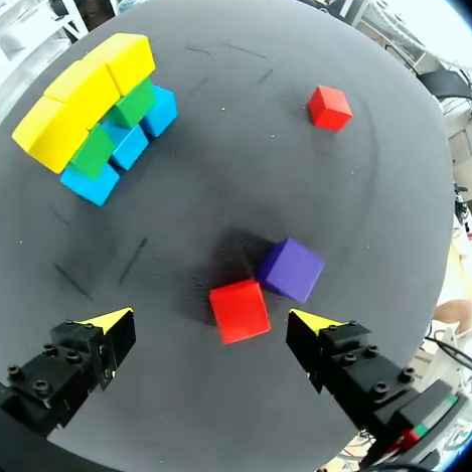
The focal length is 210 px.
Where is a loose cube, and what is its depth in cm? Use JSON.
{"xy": [240, 311], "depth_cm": 11.5}
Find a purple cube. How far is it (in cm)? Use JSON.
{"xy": [290, 270], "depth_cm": 11.8}
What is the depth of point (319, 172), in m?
0.158
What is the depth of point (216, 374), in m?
0.138
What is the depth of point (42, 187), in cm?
15.8
